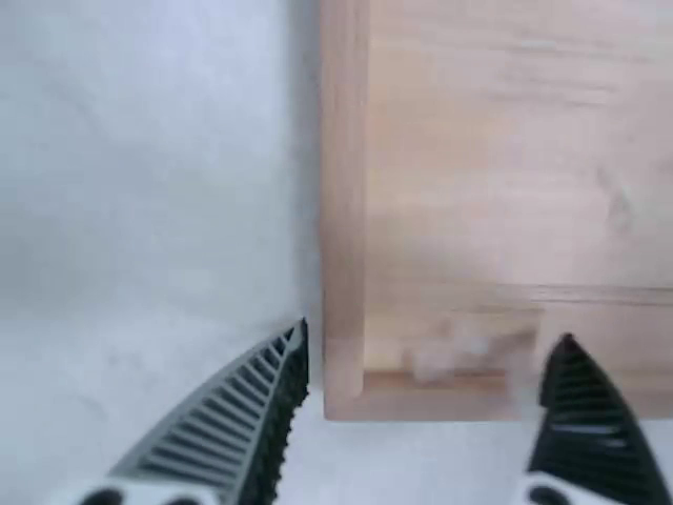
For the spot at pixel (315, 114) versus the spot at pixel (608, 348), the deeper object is the spot at pixel (608, 348).
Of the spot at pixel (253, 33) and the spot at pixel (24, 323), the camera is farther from the spot at pixel (24, 323).
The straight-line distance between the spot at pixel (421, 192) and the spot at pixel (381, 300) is 3 cm.
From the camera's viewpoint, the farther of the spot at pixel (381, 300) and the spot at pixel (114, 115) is the spot at pixel (381, 300).
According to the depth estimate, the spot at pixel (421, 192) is 11 cm from the camera.
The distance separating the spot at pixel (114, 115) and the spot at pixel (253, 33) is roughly 3 cm.
